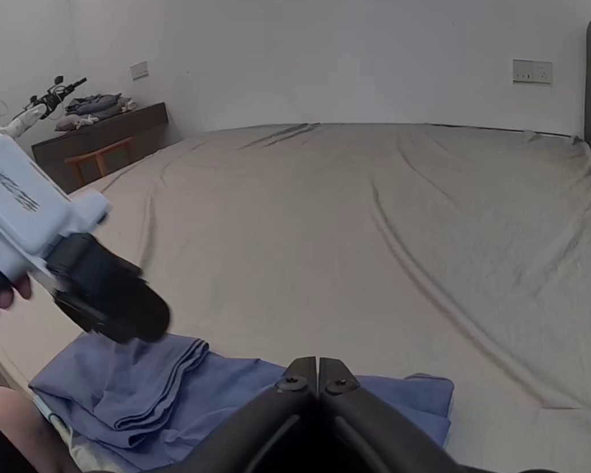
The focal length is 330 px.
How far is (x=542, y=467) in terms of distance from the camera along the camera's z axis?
0.173m

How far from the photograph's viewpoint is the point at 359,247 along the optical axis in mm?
520

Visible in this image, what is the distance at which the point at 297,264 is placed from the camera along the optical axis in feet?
1.669

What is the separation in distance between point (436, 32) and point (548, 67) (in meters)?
0.488

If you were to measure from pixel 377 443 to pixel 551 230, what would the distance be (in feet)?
1.919

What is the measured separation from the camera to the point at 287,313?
41.4cm

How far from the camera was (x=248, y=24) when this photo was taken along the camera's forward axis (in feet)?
4.491

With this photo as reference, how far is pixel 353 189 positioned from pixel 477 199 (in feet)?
0.916

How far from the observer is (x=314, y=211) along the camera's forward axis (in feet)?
2.177

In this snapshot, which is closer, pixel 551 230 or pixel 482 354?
pixel 482 354

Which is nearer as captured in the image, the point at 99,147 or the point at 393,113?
the point at 393,113

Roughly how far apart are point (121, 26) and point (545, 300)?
248.7cm

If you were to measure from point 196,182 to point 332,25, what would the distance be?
0.917 metres

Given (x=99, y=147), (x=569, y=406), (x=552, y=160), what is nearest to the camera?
(x=569, y=406)

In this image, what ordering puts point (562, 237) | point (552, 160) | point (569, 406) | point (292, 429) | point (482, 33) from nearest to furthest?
point (292, 429) → point (569, 406) → point (562, 237) → point (552, 160) → point (482, 33)

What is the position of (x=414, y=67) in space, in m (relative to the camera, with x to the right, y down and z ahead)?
(0.490, -0.704, 1.172)

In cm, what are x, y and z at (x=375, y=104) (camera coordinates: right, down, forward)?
(35.1, -58.2, 132.8)

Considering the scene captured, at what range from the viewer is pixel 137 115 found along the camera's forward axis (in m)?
1.677

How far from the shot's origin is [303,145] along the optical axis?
3.828 ft

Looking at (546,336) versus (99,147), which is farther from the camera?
(99,147)

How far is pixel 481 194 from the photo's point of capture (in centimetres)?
61.8

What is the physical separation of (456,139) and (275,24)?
984 mm

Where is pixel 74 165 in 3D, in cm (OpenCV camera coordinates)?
(-134.1, -40.9, 164.7)
